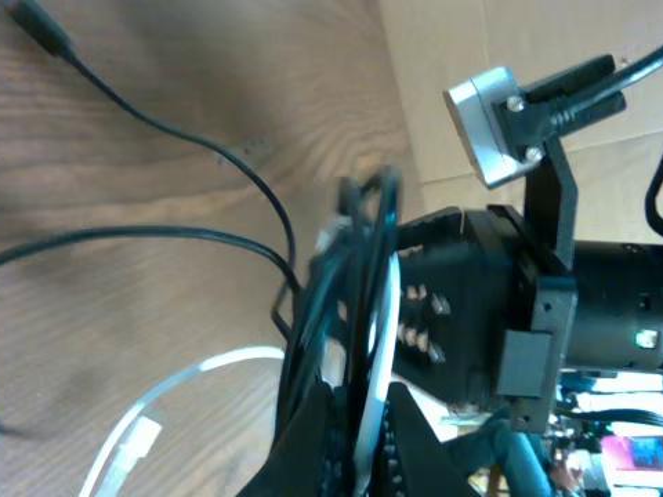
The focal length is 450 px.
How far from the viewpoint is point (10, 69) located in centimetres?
25.1

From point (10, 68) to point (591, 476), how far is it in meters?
2.494

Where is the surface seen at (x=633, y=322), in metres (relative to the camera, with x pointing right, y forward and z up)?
(0.118, 0.167, -0.029)

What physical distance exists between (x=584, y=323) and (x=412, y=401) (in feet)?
0.401

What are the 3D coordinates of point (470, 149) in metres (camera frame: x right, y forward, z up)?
(0.052, 0.163, 0.037)

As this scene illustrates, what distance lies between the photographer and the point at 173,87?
352mm

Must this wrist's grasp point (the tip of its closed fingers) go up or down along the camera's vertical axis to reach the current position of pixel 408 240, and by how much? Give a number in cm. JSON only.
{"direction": "up", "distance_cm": 3.7}

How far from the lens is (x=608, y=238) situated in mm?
751

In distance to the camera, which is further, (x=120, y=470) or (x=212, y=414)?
(x=212, y=414)

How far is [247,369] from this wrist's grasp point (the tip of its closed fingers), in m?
0.299

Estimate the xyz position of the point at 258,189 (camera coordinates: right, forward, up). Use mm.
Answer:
(-67, 426, 55)

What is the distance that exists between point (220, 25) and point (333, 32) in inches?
10.18

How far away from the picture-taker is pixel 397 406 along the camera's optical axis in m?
0.079

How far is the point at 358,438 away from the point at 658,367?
0.160 metres

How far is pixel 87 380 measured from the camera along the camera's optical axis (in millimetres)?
262

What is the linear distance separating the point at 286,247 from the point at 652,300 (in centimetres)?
33.1

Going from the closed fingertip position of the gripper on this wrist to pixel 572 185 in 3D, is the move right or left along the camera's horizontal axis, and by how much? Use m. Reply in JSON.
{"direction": "right", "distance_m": 0.082}

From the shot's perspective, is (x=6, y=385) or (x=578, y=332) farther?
(x=6, y=385)

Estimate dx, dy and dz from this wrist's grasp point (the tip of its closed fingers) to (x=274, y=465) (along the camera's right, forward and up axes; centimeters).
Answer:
(-1.3, -3.3, 0.4)

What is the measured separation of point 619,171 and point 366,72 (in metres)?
0.452

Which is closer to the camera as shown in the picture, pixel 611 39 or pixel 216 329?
pixel 216 329

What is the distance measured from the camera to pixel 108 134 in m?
0.298

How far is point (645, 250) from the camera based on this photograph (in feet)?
0.589

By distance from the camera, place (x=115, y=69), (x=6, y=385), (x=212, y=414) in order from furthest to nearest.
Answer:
(x=212, y=414)
(x=115, y=69)
(x=6, y=385)

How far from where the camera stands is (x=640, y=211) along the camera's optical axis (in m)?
0.718

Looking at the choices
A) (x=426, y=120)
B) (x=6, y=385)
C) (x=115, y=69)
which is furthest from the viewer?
(x=426, y=120)

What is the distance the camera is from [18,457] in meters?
0.227
